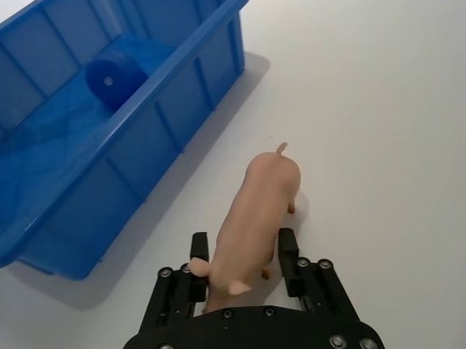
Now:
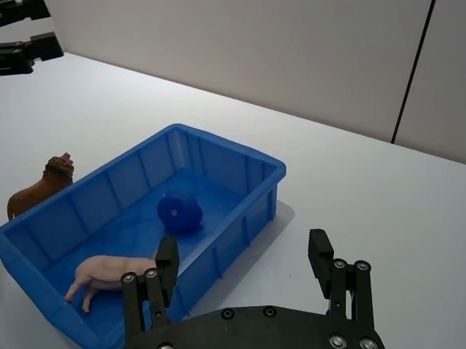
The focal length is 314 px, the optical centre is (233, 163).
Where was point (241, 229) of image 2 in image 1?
[197, 82]
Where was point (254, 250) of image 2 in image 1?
[223, 113]
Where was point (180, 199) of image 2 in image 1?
[111, 60]
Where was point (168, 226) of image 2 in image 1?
[106, 102]
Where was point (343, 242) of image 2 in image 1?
[335, 86]
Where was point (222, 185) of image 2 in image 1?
[173, 46]
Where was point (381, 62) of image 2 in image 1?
out of view
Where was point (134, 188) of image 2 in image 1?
[55, 64]
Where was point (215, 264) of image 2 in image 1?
[167, 132]
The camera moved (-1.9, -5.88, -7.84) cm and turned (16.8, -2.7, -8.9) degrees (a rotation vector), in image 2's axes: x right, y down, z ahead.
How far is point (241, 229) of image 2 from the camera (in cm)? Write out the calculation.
Match in image 1: (197, 82)
Lens distortion: small
With the camera's turn undone = (197, 82) rotated by (-16.8, 2.7, 8.9) degrees = (218, 172)
Disparity in y = 172 - 229 = -57 px
Pixels from centre = 172 - 163 = 9 px
Depth = (focal length · move down - pixels from centre · move ahead) / disparity = (314 · (-5.88) - 9 · (-7.84)) / (-57) = (-1846.32 - (-70.56)) / (-57) = -1775.76 / (-57) = 31.2 cm
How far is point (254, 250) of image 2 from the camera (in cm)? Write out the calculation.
Match in image 1: (223, 113)
Lens distortion: small
With the camera's turn undone = (223, 113) rotated by (-16.8, 2.7, 8.9) degrees = (239, 206)
Disparity in y = 206 - 250 = -44 px
Pixels from centre = 206 - 163 = 43 px
Depth = (focal length · move down - pixels from centre · move ahead) / disparity = (314 · (-5.88) - 43 · (-7.84)) / (-44) = (-1846.32 - (-337.12)) / (-44) = -1509.2 / (-44) = 34.3 cm
